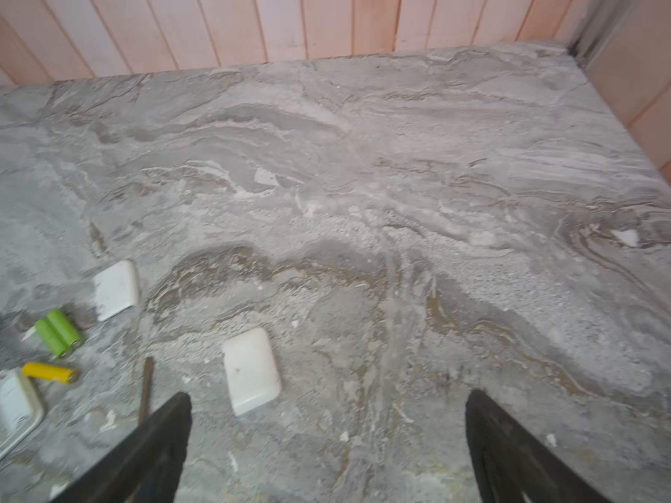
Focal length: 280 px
How far does pixel x=231, y=125 lie from the point of view of this shot? A rough figure will do. Answer in a sentence.
Pixel x=231, y=125 sits 36 cm from the camera.

I need to know which of pixel x=73, y=396 and pixel x=432, y=170 is farther from the camera. Answer in a sentence.
Of pixel x=73, y=396 and pixel x=432, y=170, the more remote from the camera is pixel x=432, y=170.

What's the length of the vector from pixel x=487, y=82 to pixel x=432, y=170? A rough figure will do. Answer in a sentence.
Measured in 3D, the distance from pixel x=487, y=82 to pixel x=432, y=170 is 17 cm.

Tell me how far into the scene pixel x=42, y=405 sits, measured from the camera. A rough figure will do. Answer in a sentence.
From the lens, pixel x=42, y=405 is about 22 cm away.

Between pixel x=487, y=82 and pixel x=356, y=320, what's closest to the camera? Answer in a sentence.
Of the two, pixel x=487, y=82 and pixel x=356, y=320, the one nearest the camera is pixel x=356, y=320.

Please report the distance between the lens and pixel x=92, y=420. A rough figure will do. Answer in a sentence.
The camera's distance to pixel x=92, y=420 comes out to 21 cm.

What is the Euclidean distance between pixel x=42, y=405 and pixel x=231, y=125? A rough figure will do. Answer in a sentence.
Measured point to point, pixel x=42, y=405 and pixel x=231, y=125 are 32 cm apart.

Determine the distance from pixel x=356, y=320 to pixel x=73, y=396. A rough figure will do. Answer in a sentence.
Going straight from pixel x=356, y=320 to pixel x=73, y=396 covers 23 cm.

